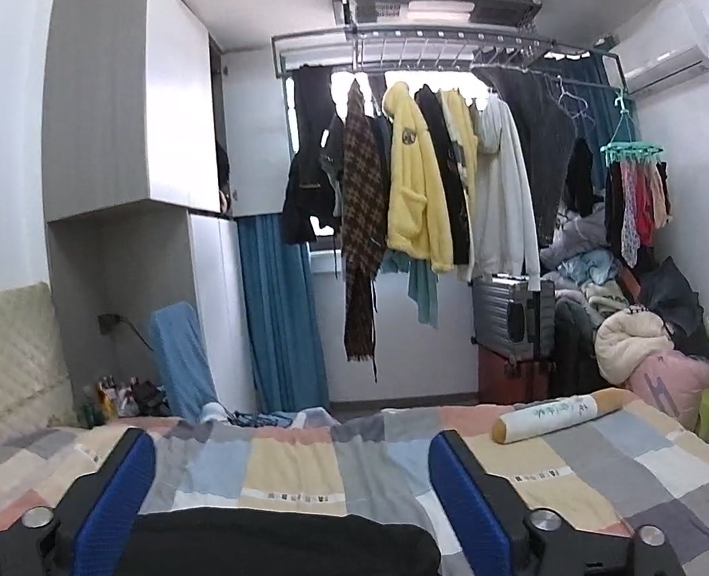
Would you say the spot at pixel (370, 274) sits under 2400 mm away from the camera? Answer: Yes
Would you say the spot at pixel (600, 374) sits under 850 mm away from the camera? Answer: No
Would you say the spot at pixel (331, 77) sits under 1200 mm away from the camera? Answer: No
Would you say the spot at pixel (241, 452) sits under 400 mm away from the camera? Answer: No
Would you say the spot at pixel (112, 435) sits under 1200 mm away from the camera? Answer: Yes
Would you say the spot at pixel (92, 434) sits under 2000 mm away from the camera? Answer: Yes
